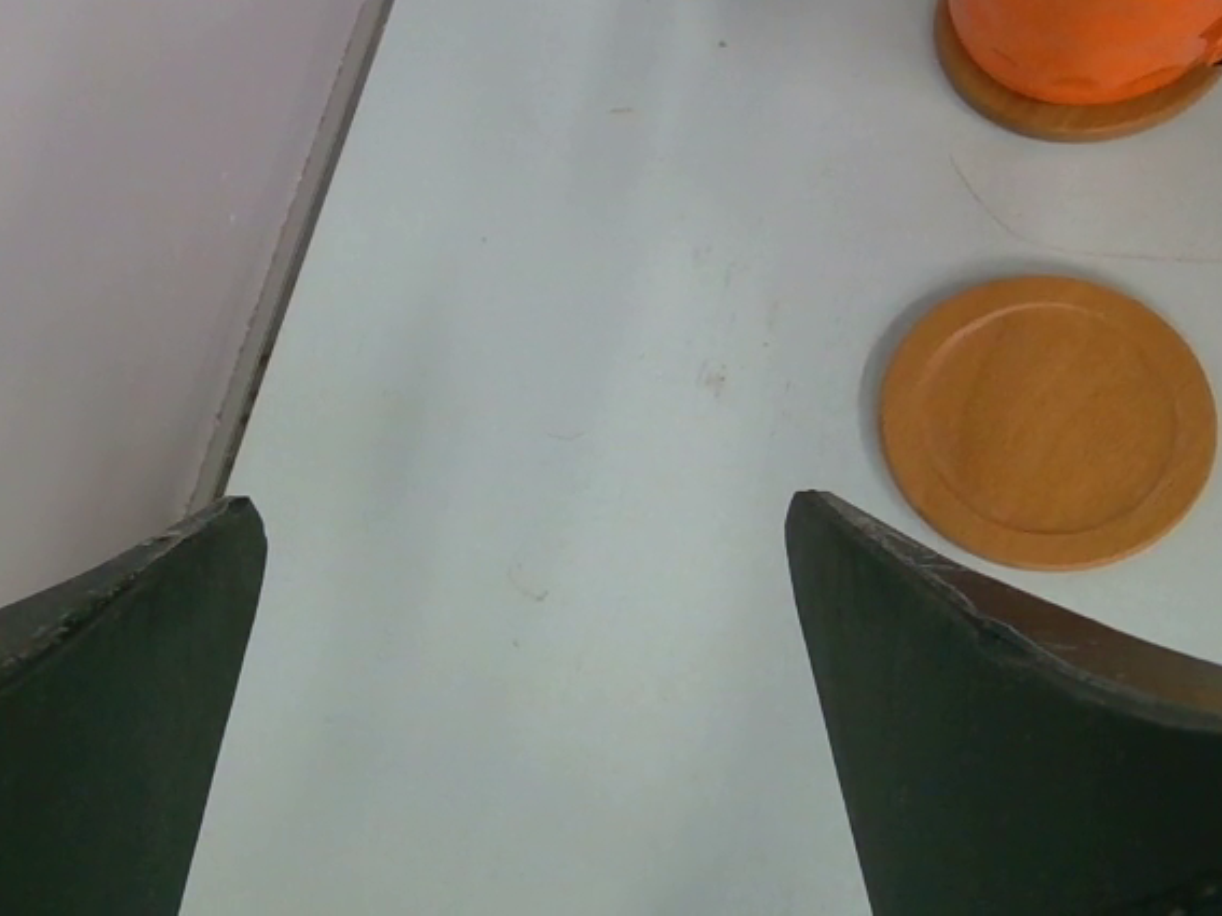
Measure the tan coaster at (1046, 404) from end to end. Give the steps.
True size ≈ 8.9 cm
Edge pixels: (1048, 276), (1048, 570)
Apparent size = 570 - 276 = 294 px
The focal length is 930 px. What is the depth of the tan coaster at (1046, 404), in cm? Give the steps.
Distance from the camera = focal length × true size / apparent size = 930 × 8.9 / 294 = 28.2 cm
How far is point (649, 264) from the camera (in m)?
0.33
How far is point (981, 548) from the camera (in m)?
0.27
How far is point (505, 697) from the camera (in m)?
0.30
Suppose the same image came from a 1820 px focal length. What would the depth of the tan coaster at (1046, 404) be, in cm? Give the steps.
Distance from the camera = focal length × true size / apparent size = 1820 × 8.9 / 294 = 55.1 cm
